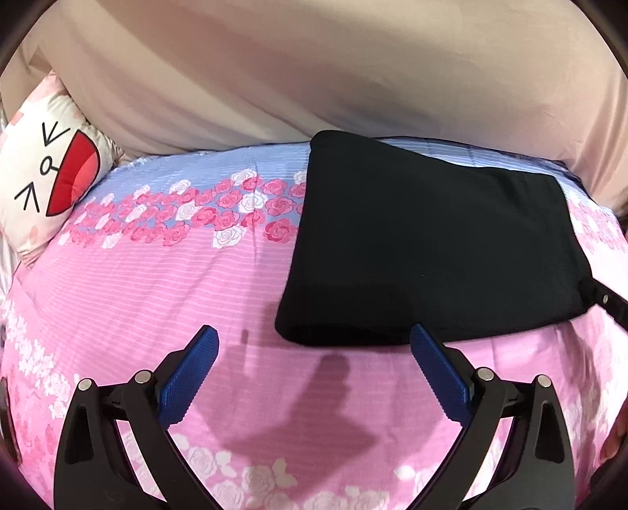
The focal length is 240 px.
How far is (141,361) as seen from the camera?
15.5 cm

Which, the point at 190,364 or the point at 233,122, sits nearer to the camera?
the point at 190,364

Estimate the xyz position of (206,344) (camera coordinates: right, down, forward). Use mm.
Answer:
(-49, 40, 98)

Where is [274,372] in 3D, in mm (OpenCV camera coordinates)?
(-27, 81, 154)

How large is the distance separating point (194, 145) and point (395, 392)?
1.490 feet

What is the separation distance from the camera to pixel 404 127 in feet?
0.949

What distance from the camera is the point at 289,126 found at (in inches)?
12.75

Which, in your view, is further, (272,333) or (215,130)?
(215,130)

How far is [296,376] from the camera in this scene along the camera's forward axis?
0.495 ft

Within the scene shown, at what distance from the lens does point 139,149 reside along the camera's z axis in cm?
37.2

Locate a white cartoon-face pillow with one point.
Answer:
(47,184)

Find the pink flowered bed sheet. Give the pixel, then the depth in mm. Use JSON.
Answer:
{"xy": [157, 283], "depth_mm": 209}

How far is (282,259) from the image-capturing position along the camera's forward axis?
22.0 centimetres

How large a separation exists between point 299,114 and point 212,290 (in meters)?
0.258

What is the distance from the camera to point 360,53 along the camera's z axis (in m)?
0.183

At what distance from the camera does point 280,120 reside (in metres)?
0.311

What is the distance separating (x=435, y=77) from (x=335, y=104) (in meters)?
0.134

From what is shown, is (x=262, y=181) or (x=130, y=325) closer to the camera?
(x=130, y=325)

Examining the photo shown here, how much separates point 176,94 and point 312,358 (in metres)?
0.387
